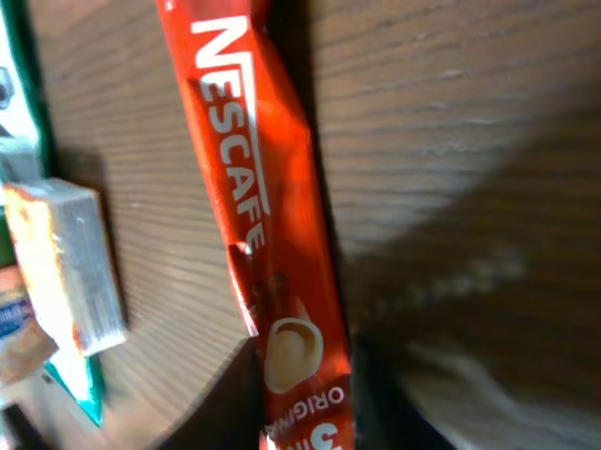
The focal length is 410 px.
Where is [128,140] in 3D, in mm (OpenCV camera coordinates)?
(-64, -31, 150)

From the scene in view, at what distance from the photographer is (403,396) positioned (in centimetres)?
6.6

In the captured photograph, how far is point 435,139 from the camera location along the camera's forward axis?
0.236 feet

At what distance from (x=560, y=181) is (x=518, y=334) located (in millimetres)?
27

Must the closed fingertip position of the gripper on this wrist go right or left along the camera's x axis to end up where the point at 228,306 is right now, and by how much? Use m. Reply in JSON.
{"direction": "left", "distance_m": 0.023}

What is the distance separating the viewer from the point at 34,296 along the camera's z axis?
0.189m

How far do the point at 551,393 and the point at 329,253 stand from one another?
5.0cm

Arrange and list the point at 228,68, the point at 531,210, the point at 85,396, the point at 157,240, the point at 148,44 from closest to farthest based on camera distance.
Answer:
the point at 531,210, the point at 228,68, the point at 148,44, the point at 157,240, the point at 85,396

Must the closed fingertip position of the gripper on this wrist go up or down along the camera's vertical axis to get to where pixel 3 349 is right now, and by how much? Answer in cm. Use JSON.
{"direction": "down", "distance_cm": 2.7}

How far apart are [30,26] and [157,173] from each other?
0.116m

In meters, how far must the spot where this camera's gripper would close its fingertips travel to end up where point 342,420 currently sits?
0.016

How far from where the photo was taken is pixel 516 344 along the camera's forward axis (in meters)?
0.071

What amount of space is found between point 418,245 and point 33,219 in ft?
0.508

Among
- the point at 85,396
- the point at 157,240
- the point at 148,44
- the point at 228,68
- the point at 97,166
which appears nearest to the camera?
the point at 228,68

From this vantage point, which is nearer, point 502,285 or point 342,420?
point 502,285

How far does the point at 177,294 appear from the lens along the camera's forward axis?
0.505 feet

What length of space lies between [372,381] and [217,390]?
0.087 feet

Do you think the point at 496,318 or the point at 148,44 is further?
the point at 148,44

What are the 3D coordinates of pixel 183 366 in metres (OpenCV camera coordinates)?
(-0.048, 0.058, 0.165)

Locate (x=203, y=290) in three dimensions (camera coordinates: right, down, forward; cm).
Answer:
(-3.3, 2.3, 13.9)

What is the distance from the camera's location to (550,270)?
0.212 feet

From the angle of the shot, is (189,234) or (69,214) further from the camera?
(69,214)

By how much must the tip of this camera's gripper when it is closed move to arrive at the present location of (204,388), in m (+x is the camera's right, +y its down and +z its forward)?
(-0.037, 0.029, 0.063)

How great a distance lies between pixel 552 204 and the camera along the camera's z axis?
6.2cm

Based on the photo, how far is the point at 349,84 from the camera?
81 millimetres

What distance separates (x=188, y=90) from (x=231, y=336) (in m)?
0.081

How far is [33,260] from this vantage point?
175 mm
